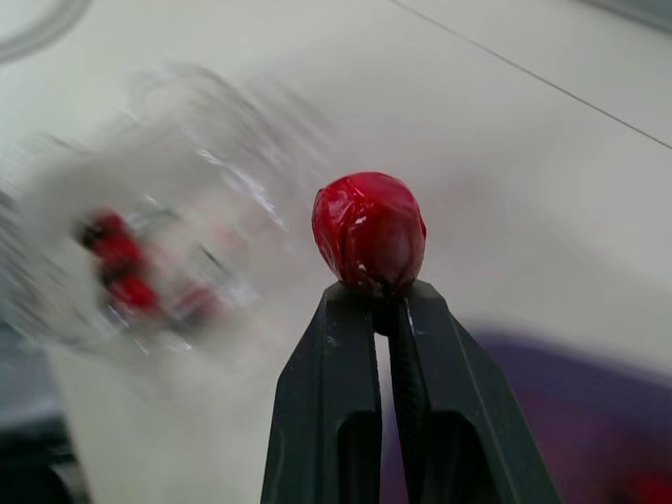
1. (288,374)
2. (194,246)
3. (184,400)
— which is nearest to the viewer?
(288,374)

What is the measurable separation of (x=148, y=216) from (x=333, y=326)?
284 mm

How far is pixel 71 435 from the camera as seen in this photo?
232 mm

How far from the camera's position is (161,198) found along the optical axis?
12.63 inches

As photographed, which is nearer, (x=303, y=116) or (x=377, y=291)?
(x=377, y=291)

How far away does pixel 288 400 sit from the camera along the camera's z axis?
6.3 cm

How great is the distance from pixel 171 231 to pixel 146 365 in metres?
0.10

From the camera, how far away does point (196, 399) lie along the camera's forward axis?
0.23 m

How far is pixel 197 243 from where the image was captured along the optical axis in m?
0.29

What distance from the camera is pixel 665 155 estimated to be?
0.831ft

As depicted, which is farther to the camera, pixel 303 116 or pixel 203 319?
pixel 303 116

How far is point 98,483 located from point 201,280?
12.5 cm

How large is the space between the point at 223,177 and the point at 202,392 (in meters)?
0.16

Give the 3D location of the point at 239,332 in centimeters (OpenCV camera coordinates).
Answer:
(-5.8, 4.8, 24.6)

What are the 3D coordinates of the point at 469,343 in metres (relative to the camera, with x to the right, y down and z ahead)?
(0.023, 0.016, 0.070)

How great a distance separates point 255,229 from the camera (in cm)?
28.6

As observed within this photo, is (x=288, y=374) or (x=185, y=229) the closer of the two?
(x=288, y=374)

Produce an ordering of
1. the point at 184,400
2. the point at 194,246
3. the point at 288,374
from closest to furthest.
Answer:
the point at 288,374, the point at 184,400, the point at 194,246

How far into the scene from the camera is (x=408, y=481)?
0.227 feet

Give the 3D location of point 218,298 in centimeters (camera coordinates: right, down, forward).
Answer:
(-7.5, 3.0, 26.1)

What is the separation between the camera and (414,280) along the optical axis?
0.283 feet

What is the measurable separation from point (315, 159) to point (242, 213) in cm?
6.8
